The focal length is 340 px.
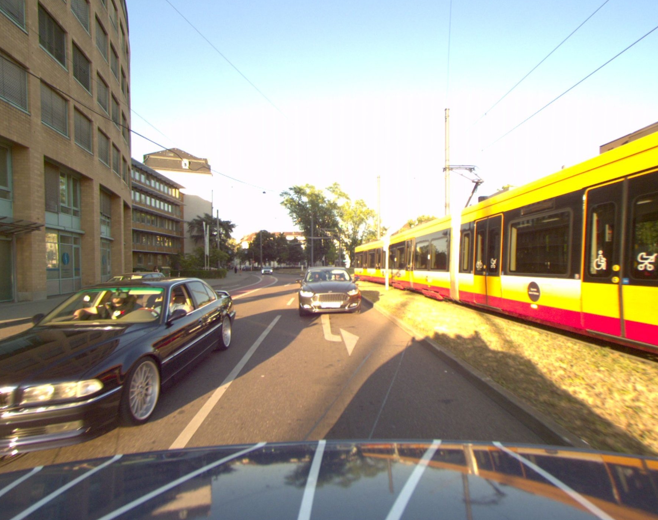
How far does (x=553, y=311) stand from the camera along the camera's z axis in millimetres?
6467

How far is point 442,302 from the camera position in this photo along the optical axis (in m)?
13.9

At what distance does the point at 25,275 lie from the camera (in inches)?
578

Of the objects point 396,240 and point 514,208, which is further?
point 396,240

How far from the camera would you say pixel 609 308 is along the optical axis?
519cm

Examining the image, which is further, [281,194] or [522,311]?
[281,194]

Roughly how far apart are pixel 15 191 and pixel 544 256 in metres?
20.8

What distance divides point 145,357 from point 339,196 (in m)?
76.9

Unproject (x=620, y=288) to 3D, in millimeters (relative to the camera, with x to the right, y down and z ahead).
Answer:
(4241, 420, 5023)

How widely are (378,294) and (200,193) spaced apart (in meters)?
60.9

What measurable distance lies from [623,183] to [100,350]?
7155mm

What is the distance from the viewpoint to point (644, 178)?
4.77 metres

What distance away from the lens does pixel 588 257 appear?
5.57 meters

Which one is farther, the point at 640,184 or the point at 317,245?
the point at 317,245

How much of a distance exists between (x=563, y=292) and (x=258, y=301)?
1270 centimetres

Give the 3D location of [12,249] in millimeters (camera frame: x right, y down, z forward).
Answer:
(-13276, -450, 13962)

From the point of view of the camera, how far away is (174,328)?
162 inches

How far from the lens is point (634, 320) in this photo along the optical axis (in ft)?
15.8

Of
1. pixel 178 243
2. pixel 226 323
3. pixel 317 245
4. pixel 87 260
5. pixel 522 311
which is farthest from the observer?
pixel 317 245

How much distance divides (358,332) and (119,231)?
24.3 meters

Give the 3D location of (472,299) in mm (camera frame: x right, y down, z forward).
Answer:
(4171, 1173, 9964)

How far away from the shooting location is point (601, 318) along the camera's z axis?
5.38 m

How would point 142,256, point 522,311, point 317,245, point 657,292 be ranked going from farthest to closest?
1. point 317,245
2. point 142,256
3. point 522,311
4. point 657,292
